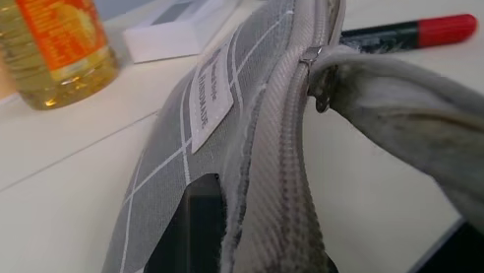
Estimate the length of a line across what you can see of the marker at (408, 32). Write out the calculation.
Actual size ≈ 1.7 cm
Edges: (407, 21), (411, 49)
Size in the image = √((411 - 407)² + (49 - 21)²) = 28 px
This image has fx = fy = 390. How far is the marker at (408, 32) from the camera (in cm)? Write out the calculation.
Depth = focal length · actual size / size in the image = 390 · 1.7 / 28 = 23.7 cm
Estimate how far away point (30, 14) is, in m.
0.304
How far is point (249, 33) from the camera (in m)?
0.140
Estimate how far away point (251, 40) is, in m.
0.134
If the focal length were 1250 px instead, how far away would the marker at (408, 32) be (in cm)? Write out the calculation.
Depth = focal length · actual size / size in the image = 1250 · 1.7 / 28 = 75.9 cm
